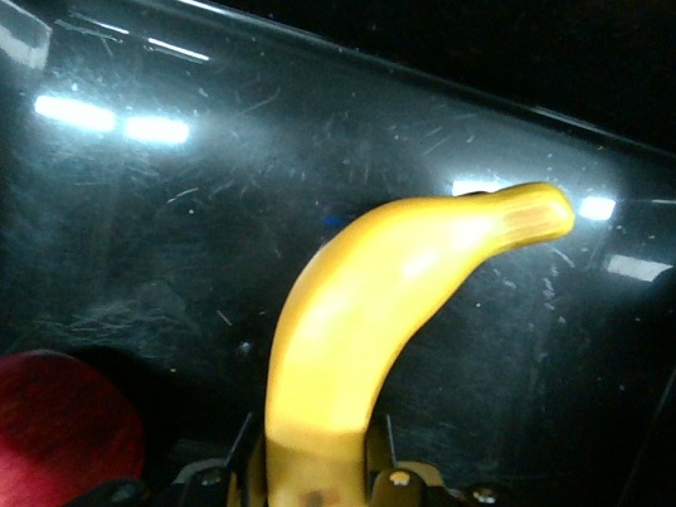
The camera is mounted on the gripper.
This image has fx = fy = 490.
range to the banana near (356, 334): 138 mm
distance the banana near (356, 334) to the point at (558, 156): 92 mm
the point at (326, 505) → the point at (131, 452) length: 63 mm
the point at (276, 32) camera depth: 162 mm
which nearer the point at (558, 18) or the point at (170, 15): The point at (558, 18)
the point at (170, 15) to the point at (558, 18) dist: 118 mm
depth reading for the point at (181, 18): 162 mm
camera range to the point at (131, 452): 150 mm
